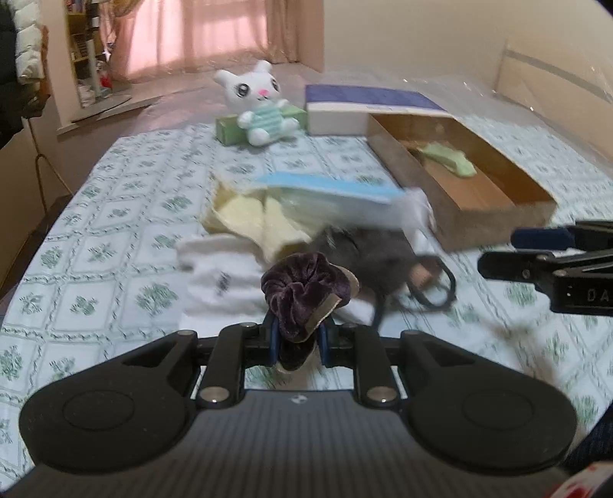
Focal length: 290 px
depth of point x=503, y=205
A: 0.6ft
B: 0.9ft
C: 0.4ft
D: 1.3ft
D
What's the distance from my viewpoint to point x=460, y=67?
A: 2.7ft
B: 4.1ft
B
camera distance: point x=521, y=239 less than point x=378, y=108?
A: Yes
B: No
A
Distance of point x=209, y=46 from the lens?
A: 11.1ft
B: 5.2ft
C: 2.4ft
B
How far away from the viewer does point x=128, y=56 sit?
A: 3.0ft
B: 7.5ft
C: 4.7ft
D: 11.8ft
C
